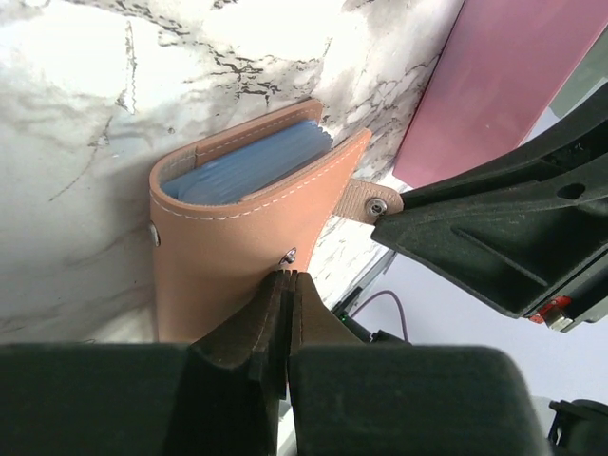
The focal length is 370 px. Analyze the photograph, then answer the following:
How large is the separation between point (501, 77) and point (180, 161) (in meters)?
0.214

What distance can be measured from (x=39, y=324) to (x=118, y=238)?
0.027m

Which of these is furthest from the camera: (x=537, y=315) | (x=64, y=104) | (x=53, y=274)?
(x=537, y=315)

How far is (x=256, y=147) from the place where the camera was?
113mm

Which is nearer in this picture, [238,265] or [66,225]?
[66,225]

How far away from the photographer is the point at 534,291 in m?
0.170

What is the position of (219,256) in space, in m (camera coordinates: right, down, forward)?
(-0.024, 0.007, 0.102)

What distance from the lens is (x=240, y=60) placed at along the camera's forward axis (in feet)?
0.310

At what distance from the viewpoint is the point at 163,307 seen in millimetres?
120

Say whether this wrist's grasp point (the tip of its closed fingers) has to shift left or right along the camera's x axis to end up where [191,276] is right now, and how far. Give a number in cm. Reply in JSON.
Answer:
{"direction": "left", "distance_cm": 2.6}

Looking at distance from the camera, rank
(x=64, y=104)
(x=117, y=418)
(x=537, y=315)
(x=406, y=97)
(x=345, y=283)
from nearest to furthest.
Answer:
(x=117, y=418) → (x=64, y=104) → (x=537, y=315) → (x=406, y=97) → (x=345, y=283)

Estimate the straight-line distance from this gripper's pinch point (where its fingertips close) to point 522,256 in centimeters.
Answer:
10.5

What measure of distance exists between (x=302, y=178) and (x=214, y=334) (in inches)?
1.97

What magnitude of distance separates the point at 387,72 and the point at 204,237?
0.447ft

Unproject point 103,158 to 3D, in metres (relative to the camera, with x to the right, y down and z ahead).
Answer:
(-0.043, -0.016, 0.078)

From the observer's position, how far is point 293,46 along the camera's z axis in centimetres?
10.9

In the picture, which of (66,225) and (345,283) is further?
(345,283)

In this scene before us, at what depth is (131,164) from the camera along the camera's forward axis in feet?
0.279

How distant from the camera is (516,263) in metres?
0.166

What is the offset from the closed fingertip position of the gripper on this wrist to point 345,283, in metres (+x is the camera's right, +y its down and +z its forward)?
(0.059, 0.051, 0.363)

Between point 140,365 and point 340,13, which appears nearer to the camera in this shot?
point 140,365

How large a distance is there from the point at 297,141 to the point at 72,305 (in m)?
0.081

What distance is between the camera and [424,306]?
85.7 centimetres

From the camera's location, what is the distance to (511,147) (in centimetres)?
24.3

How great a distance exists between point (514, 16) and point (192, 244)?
22.0cm

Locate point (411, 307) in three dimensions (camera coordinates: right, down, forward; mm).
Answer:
(245, 175, 871)

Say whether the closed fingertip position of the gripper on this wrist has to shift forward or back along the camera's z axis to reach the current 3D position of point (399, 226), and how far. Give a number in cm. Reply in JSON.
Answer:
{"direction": "forward", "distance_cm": 2.1}
